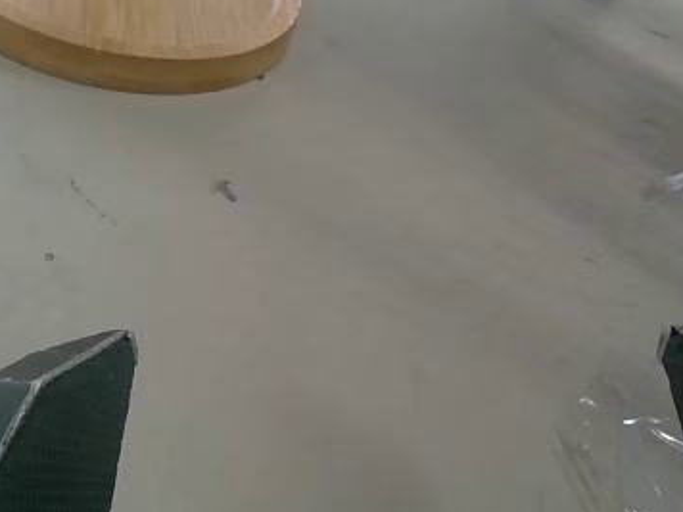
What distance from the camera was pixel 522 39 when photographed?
336mm

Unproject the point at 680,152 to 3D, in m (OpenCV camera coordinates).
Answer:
(0.134, -0.041, 0.303)

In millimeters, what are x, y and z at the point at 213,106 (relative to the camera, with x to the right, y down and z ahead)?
(-38, -44, 229)

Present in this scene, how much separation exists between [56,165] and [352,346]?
8.6cm

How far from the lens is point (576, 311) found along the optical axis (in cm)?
21.2

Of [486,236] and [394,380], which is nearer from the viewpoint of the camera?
[394,380]

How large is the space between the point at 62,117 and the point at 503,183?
0.135 meters

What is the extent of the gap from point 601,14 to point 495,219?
0.687 feet

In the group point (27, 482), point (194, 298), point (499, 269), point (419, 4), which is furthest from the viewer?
point (419, 4)

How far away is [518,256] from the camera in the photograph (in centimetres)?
22.2

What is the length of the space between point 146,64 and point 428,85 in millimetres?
106

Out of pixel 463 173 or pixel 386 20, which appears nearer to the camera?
pixel 463 173

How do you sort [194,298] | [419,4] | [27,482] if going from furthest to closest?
[419,4] > [194,298] > [27,482]

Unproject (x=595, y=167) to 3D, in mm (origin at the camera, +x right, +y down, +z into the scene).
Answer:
(91, -31, 274)

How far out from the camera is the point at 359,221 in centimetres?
21.0

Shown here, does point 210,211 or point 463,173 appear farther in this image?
point 463,173

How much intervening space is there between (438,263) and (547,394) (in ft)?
0.152

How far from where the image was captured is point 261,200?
203mm

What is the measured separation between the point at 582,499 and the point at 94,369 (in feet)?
0.391

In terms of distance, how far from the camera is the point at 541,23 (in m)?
0.357

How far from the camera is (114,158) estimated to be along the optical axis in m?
0.198

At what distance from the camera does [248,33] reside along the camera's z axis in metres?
0.248

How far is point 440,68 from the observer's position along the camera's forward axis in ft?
0.954
